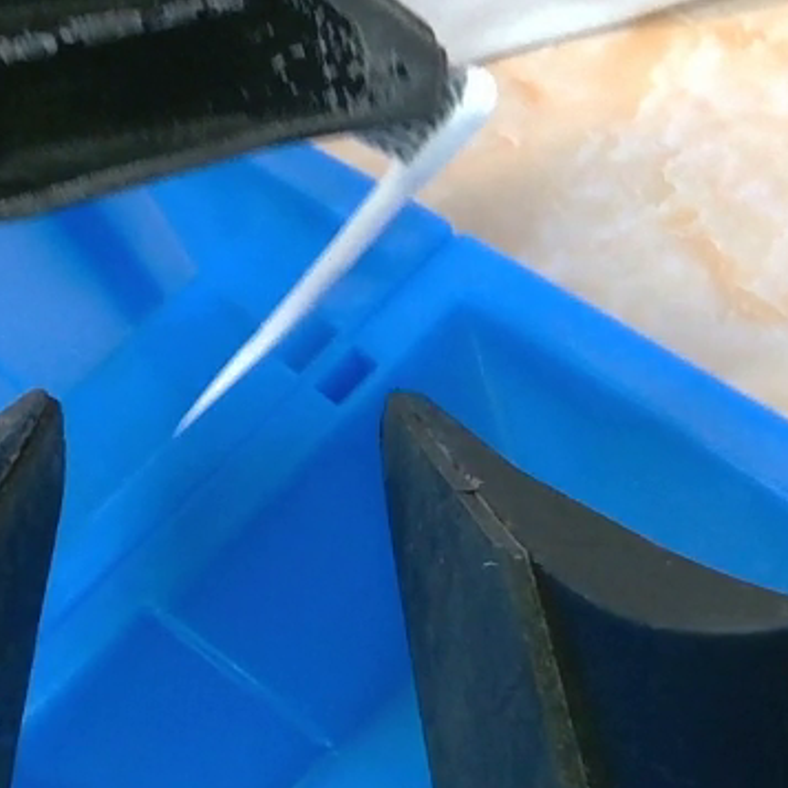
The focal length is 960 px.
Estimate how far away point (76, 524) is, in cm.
30.5
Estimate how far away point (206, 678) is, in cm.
18.0
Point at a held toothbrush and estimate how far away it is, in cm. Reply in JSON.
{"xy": [332, 261], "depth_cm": 17.9}
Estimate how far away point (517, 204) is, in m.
0.322
